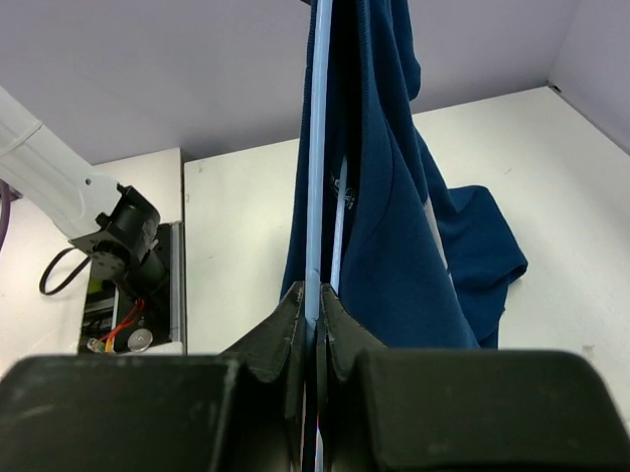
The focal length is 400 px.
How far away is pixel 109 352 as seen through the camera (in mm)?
460

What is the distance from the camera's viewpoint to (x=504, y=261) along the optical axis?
491 millimetres

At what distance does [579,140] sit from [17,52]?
2.846 feet

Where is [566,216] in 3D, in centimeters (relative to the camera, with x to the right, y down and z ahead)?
(35.2, -2.7, 55.4)

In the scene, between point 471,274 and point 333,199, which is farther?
point 471,274

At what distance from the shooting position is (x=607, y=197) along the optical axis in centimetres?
57.1

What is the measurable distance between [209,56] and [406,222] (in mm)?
532

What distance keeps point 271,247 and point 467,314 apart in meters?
0.270

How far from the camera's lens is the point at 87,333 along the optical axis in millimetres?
493

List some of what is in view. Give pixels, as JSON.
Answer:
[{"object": "hanger", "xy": [315, 176]}]

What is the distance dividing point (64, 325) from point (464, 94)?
30.50 inches

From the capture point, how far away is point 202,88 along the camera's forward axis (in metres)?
0.644

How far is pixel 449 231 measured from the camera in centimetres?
50.1

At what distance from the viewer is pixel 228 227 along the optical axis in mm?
590

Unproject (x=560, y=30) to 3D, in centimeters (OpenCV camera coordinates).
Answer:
(44.4, -37.2, 71.3)

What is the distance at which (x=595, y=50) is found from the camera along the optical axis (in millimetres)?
667

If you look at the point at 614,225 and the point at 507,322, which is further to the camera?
the point at 614,225

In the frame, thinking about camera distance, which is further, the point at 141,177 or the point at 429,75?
the point at 429,75
